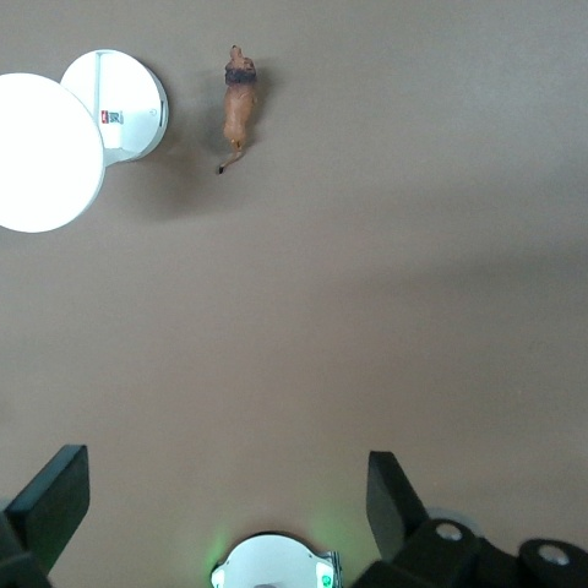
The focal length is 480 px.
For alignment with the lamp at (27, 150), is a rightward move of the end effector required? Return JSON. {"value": false}
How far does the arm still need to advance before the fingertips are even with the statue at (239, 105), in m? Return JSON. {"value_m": 0.356}
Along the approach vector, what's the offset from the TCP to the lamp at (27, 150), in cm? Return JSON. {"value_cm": 21.0}
